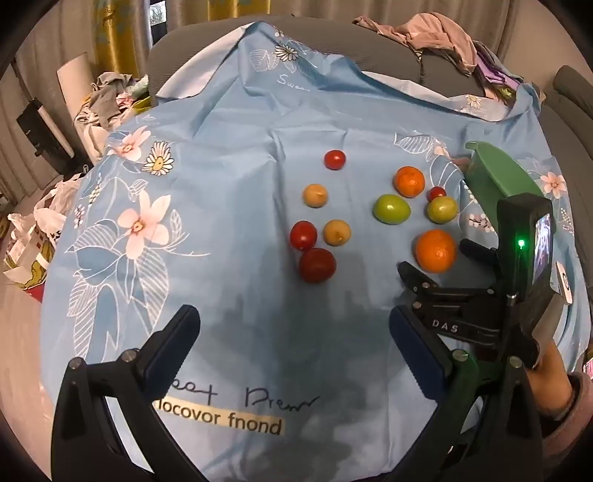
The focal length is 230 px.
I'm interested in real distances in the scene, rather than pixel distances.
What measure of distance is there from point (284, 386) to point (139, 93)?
725 millimetres

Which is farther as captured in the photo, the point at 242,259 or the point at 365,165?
the point at 365,165

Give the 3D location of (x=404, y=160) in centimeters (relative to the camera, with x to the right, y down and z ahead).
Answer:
(16.8, -12.8, 31.1)

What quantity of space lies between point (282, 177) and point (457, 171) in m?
0.267

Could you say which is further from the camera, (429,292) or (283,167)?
(283,167)

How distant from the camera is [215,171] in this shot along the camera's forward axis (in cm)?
25.6

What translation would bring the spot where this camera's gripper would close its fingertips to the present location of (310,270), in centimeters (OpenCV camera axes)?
(1.1, -1.2, 5.7)

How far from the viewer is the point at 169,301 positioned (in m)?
0.175

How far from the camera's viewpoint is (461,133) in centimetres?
41.1

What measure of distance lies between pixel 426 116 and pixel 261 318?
586mm

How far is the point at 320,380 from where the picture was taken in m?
0.138

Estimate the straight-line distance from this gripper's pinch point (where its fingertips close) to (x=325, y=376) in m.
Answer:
0.066

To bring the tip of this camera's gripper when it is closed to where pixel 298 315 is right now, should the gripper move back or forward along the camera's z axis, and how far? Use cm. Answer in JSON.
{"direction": "forward", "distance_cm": 5.0}

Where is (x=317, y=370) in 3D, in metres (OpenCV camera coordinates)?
(0.014, 0.094, 0.147)

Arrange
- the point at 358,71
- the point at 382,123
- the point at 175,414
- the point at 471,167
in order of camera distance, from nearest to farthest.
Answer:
1. the point at 175,414
2. the point at 471,167
3. the point at 382,123
4. the point at 358,71

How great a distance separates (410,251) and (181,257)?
239mm

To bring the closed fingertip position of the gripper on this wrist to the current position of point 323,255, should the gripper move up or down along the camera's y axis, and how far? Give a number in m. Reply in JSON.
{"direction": "up", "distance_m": 0.024}

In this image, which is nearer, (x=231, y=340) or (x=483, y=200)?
(x=231, y=340)

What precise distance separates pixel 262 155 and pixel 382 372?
0.810ft

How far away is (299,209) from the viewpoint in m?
0.247

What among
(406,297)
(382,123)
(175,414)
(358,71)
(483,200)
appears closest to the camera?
(175,414)

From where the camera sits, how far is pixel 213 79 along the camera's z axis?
420 mm

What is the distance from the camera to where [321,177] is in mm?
280

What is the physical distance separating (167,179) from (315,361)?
26.7 centimetres

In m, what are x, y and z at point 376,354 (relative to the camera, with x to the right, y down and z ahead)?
(0.063, 0.089, 0.156)

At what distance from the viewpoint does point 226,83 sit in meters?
0.403

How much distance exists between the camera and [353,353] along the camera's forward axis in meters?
0.159
